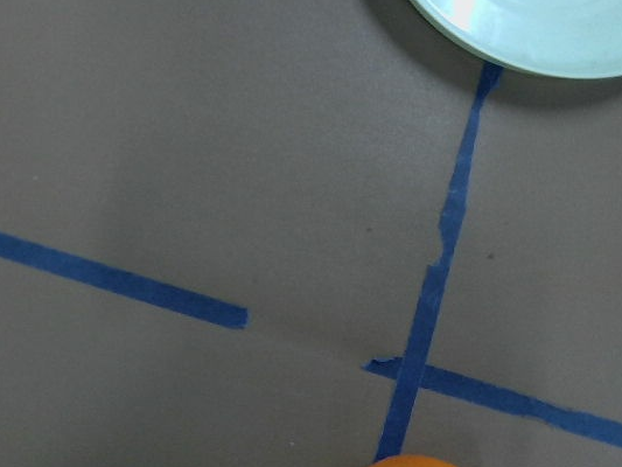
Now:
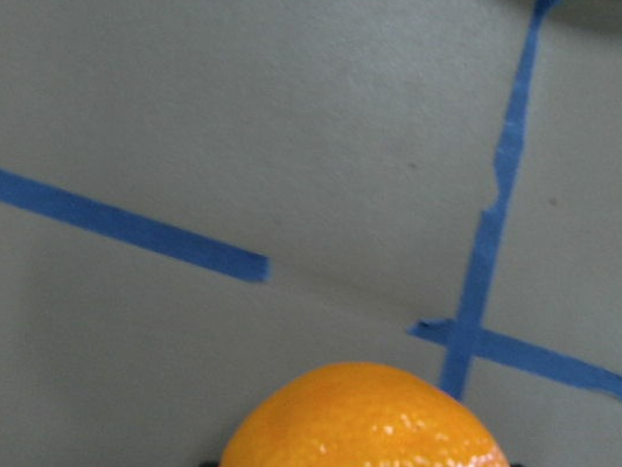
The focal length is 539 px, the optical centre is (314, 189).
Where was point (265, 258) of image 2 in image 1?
[245, 310]
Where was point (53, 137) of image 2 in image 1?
[80, 216]
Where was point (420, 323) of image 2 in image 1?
[373, 361]
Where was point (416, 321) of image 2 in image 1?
[369, 359]
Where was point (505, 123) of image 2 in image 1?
[450, 191]
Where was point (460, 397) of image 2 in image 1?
[408, 423]
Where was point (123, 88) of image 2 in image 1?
[133, 175]
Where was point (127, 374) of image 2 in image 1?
[139, 403]
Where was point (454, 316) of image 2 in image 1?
[403, 355]
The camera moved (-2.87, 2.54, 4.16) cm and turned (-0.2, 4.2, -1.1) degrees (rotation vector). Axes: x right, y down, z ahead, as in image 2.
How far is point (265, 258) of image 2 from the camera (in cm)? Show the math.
Match in image 1: (245, 310)
Lens distortion: small
Without the rotation = (245, 310) rotated by (0.2, -4.2, 1.1) degrees = (202, 308)
Shift in x = 202 - 265 = -63 px
Pixels from centre = 202 - 314 = -112 px
Depth = (focal length * move right - pixels from centre * move ahead) / shift = (539 * (-2.87) - (-112) * 4.16) / (-63) = (-1546.93 - (-465.92)) / (-63) = -1081.01 / (-63) = 17.2 cm
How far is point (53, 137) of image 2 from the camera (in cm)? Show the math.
Match in image 1: (80, 216)
Lens distortion: small
Without the rotation = (80, 216) rotated by (0.2, -4.2, 1.1) degrees = (31, 210)
Shift in y = 210 - 137 = 73 px
Pixels from centre = 210 - 189 = 21 px
Depth = (focal length * move down - pixels from centre * move ahead) / shift = (539 * 2.54 - 21 * 4.16) / 73 = (1369.06 - 87.36) / 73 = 1281.7 / 73 = 17.6 cm
